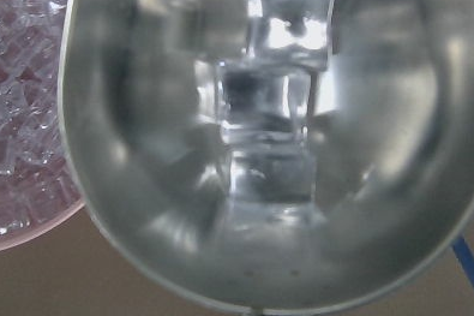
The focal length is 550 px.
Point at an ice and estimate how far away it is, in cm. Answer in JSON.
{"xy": [285, 43], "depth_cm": 14.4}
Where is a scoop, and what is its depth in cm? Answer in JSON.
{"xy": [401, 119], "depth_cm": 13.8}
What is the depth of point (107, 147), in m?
0.131
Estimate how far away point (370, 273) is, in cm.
12.4
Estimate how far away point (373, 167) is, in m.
0.134
